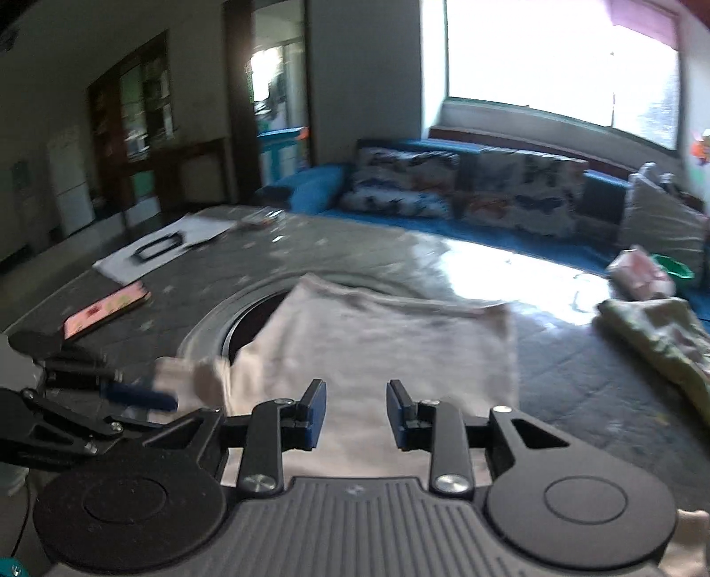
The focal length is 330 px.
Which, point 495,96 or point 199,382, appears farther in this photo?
point 495,96

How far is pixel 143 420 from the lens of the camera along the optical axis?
242mm

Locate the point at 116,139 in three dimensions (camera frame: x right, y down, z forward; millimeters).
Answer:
(-3225, -2272, 3110)

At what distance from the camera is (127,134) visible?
10.632ft

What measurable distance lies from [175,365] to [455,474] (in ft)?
1.091

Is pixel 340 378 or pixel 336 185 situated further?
pixel 336 185

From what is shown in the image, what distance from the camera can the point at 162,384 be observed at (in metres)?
0.290

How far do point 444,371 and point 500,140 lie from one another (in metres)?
2.067

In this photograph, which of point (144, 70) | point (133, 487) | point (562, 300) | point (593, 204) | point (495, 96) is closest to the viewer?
point (133, 487)

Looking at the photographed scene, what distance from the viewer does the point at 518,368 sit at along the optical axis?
31.2 centimetres

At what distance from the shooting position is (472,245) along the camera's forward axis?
1.863 feet

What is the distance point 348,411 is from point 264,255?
0.356 meters

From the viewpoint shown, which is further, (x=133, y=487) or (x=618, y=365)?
(x=618, y=365)

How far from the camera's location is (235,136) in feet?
7.814

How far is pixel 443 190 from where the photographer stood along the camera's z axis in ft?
5.526

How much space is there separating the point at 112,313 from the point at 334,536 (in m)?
0.492

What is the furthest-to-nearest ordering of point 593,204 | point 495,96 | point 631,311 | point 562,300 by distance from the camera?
point 495,96 > point 593,204 > point 562,300 > point 631,311

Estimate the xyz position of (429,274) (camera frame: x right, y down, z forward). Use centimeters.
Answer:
(10.8, -5.1, 48.0)

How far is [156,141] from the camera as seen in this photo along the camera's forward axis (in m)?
2.251

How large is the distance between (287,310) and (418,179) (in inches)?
60.33

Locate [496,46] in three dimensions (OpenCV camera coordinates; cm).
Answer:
(107.1, -201.4, 177.3)

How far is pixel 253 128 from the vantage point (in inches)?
96.87

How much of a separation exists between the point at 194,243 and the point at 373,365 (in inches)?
18.61
